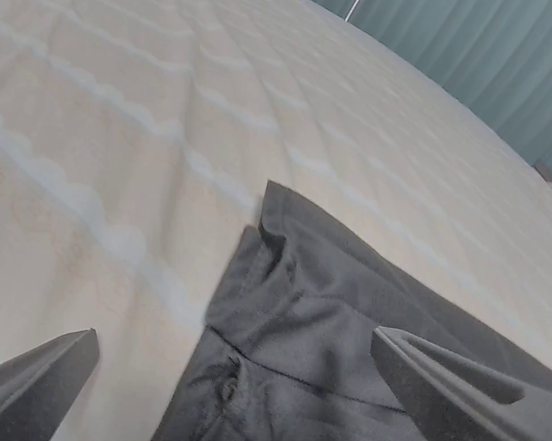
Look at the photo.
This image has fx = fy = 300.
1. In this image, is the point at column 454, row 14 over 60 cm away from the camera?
Yes
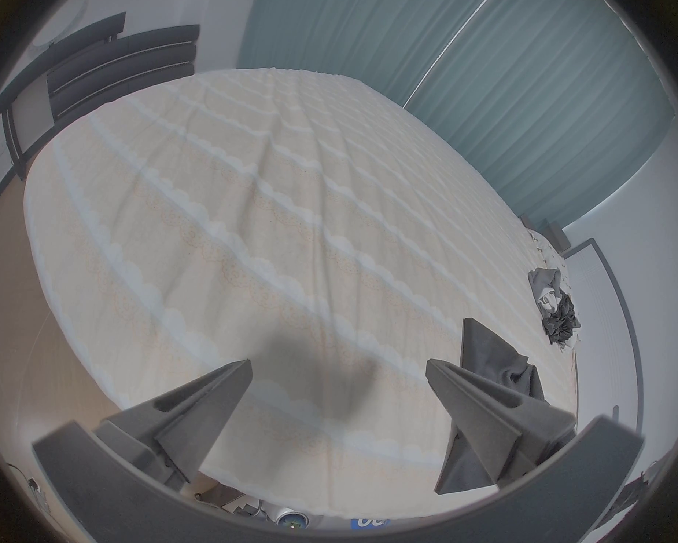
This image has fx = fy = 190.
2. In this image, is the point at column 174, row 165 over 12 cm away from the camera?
Yes
